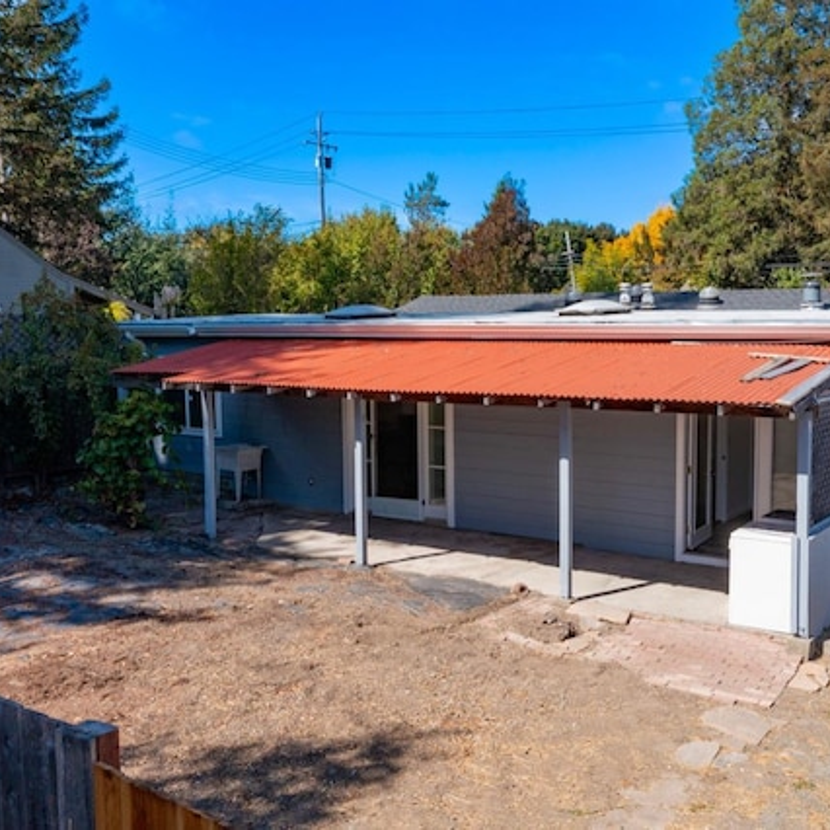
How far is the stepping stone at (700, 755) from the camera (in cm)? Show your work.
Opposite edges: (674, 753), (718, 753)
Actual size ≈ 26.0 cm
Size in pixels = 718 − 674 = 44 px
Focal length ≈ 880 px
Distance from the camera = focal length × actual size ÷ size in pixels = 880 × 26.0 ÷ 44 = 520.0 cm
